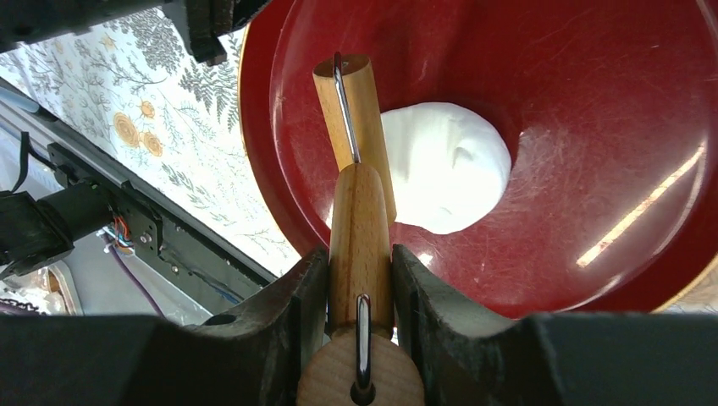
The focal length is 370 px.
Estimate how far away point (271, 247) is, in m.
0.38
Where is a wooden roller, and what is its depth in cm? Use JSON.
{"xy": [357, 74], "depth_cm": 16.9}
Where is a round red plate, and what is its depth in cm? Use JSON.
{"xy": [587, 74], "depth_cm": 18.7}
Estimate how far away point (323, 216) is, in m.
0.32
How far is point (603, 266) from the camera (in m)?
0.23
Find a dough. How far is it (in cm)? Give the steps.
Location: (450, 160)
Edge pixels: (440, 102), (459, 230)
Size in pixels = sqrt((459 - 440)**2 + (230 - 102)**2) = 129 px
True size ~ 8.0 cm
Distance from the camera = focal length * true size / size in pixels = 370 * 8.0 / 129 = 22.9 cm
